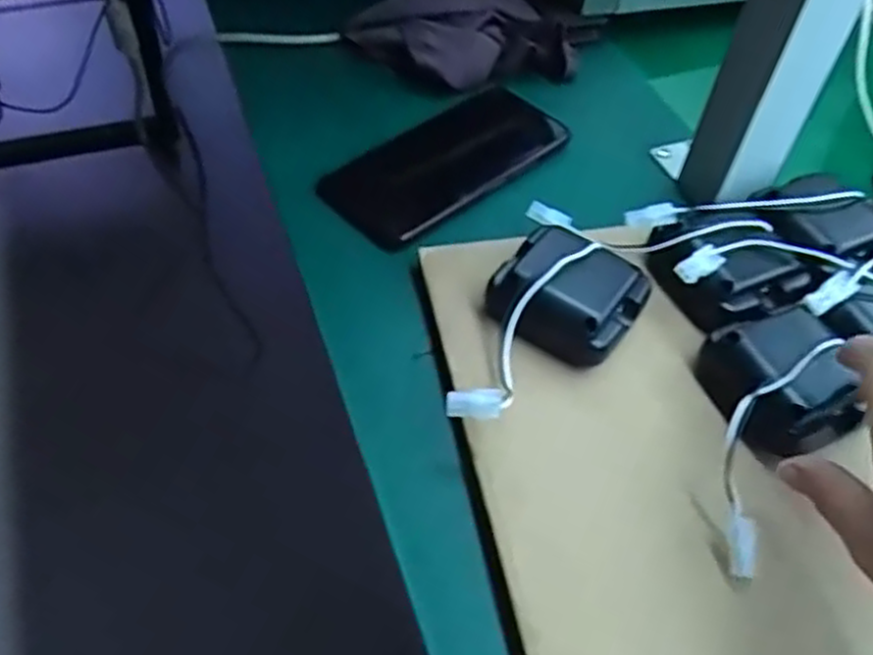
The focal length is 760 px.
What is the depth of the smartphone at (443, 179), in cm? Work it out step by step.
Edges: (346, 221), (546, 112)
Physical span across the view: about 14.6 cm
Span in pixels = sqrt((546 - 346)^2 + (221 - 112)^2) = 228 px
Depth = focal length * physical span / span in pixels = 760 * 14.6 / 228 = 48.7 cm
